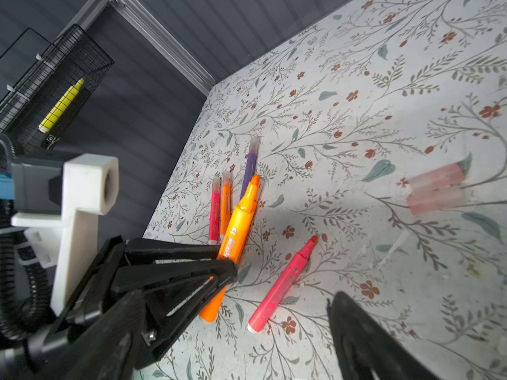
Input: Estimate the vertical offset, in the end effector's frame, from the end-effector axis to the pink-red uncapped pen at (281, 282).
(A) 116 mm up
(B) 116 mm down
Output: (B) 116 mm down
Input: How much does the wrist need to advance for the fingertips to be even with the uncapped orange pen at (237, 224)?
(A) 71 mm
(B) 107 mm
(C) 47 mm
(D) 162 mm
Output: (A) 71 mm
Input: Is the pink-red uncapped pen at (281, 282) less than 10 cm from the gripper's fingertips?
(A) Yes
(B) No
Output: (B) No
